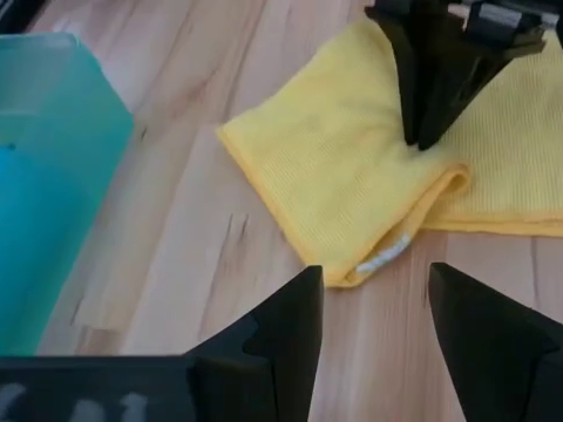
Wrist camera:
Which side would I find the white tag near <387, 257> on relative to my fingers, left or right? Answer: right
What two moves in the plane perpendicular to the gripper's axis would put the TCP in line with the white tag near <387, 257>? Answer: right by 0.015 metres, then down by 0.034 metres
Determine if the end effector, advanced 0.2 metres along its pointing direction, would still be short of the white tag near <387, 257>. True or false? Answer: false
